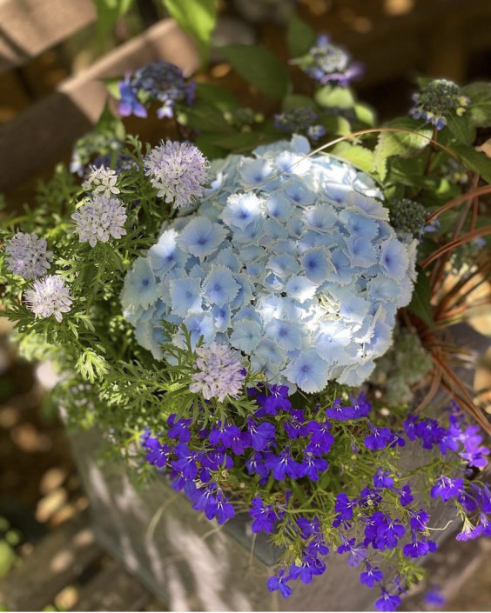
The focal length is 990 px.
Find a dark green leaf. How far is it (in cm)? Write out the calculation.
Pixel: (258, 69)
Endpoints: (226, 45), (287, 89)
Size in pixels = √((287 − 226)² + (89 − 45)²) = 75 px
Actual size ≈ 6.5 cm
Distance from the camera = focal length × actual size ÷ size in pixels = 990 × 6.5 ÷ 75 = 85.8 cm
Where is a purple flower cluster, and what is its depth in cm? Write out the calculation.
Pixel: (154, 89)
Endpoints: (119, 99), (193, 82)
Size in pixels = √((193 − 119)² + (99 − 82)²) = 76 px
Actual size ≈ 6.0 cm
Distance from the camera = focal length × actual size ÷ size in pixels = 990 × 6.0 ÷ 76 = 78.2 cm
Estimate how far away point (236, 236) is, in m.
0.663
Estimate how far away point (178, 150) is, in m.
0.620
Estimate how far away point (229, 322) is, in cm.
64.7
